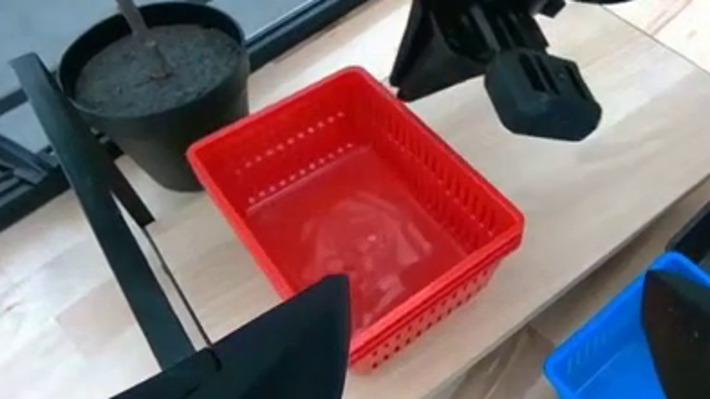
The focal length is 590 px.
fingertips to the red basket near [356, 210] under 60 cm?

yes

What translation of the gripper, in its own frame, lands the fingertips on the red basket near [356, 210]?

left: 6.4 cm, down: 7.5 cm, forward: 23.8 cm

